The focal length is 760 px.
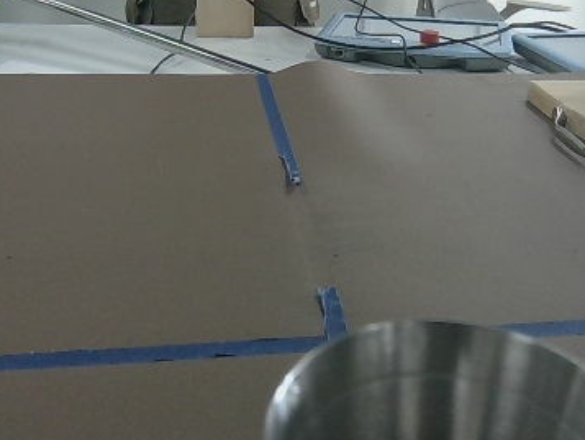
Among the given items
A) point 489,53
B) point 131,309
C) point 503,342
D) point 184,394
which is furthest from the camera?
point 489,53

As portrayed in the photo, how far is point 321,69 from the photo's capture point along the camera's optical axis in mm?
662

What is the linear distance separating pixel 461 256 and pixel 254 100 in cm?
27.4

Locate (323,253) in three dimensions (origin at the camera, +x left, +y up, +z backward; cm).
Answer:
(-1.6, -1.7, -37.9)

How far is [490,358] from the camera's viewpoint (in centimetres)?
19.4

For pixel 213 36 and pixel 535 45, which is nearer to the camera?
pixel 535 45

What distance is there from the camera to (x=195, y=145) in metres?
0.509

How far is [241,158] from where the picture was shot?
49.0 cm

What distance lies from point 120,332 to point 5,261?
0.085m

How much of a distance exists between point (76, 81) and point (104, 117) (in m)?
0.097

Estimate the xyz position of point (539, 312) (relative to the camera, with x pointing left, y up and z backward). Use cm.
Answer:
(-11.0, -4.1, -33.5)

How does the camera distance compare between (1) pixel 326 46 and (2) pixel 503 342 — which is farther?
(1) pixel 326 46

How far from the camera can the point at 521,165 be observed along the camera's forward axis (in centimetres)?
48.9

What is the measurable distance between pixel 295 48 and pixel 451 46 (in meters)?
0.245

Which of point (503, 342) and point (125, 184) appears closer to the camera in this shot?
point (503, 342)

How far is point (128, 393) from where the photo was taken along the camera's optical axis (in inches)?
11.17

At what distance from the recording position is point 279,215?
416mm

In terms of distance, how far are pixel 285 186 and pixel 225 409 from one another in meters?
0.197

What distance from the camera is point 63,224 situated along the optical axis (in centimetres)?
40.3

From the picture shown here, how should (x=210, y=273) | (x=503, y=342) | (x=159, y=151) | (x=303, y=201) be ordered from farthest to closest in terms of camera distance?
(x=159, y=151), (x=303, y=201), (x=210, y=273), (x=503, y=342)

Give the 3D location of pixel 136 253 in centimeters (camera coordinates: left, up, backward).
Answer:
(7.5, -1.6, -37.6)

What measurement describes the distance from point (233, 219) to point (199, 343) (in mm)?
114

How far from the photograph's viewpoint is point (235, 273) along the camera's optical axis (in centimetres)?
36.2
